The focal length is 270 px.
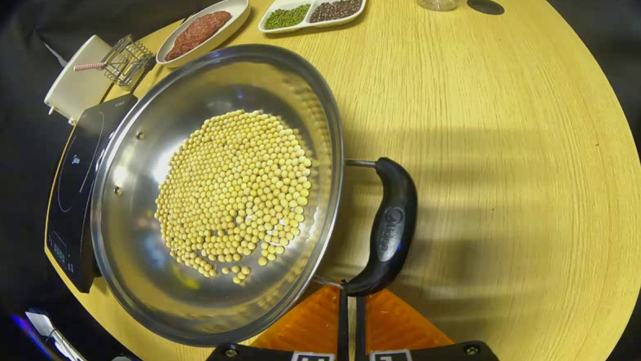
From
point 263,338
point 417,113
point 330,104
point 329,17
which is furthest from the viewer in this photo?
point 329,17

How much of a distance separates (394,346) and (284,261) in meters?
0.12

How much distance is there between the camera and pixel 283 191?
0.692 feet

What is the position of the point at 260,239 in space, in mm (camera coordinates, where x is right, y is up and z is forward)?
(-50, -54, 205)

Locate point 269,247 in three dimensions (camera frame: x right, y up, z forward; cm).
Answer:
(-4.2, -6.0, 20.0)

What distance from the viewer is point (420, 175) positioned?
0.19m

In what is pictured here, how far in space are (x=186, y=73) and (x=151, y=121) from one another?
0.242 ft

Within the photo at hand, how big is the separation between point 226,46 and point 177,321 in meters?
0.43

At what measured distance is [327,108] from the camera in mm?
152

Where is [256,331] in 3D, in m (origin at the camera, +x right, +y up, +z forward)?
(-0.038, -0.095, 0.121)

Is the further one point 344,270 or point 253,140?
point 253,140

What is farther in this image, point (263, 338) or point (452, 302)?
point (452, 302)

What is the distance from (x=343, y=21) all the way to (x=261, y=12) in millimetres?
208

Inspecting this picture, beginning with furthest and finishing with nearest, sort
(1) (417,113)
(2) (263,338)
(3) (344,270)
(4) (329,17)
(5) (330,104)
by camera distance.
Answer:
(4) (329,17)
(1) (417,113)
(3) (344,270)
(5) (330,104)
(2) (263,338)

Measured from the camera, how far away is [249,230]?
21.0 centimetres

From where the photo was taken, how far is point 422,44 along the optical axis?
0.794 feet

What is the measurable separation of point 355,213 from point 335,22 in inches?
10.49

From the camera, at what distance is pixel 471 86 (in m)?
0.20

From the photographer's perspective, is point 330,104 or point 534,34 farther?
point 534,34

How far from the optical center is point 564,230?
136mm

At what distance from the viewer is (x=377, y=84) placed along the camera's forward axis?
0.24m

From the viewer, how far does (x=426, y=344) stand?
7.5cm

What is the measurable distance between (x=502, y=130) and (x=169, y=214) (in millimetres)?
336
